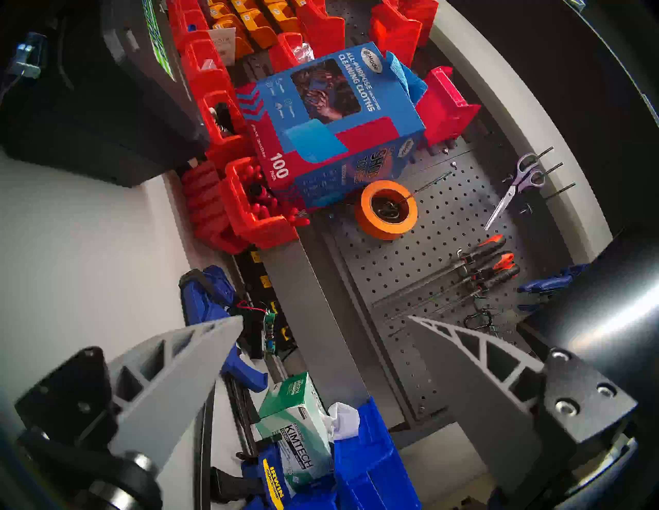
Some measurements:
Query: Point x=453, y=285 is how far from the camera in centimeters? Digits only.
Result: 48.3
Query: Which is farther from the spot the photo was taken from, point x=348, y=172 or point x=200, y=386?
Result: point x=348, y=172
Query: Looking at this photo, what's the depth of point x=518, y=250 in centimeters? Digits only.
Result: 49.8
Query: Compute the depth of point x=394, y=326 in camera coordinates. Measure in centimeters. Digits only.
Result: 47.7
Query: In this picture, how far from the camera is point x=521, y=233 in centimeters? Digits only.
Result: 50.6
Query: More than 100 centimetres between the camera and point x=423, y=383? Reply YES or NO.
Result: NO
